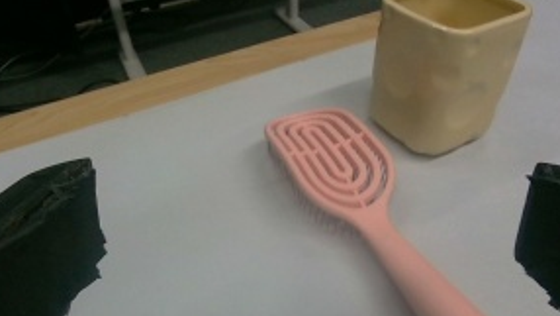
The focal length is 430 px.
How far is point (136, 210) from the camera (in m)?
0.315
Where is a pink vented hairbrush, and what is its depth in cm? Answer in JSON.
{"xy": [335, 158], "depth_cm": 30.3}
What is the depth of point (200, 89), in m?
0.477
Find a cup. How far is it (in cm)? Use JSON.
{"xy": [459, 16], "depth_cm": 34.5}
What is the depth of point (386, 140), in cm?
36.4
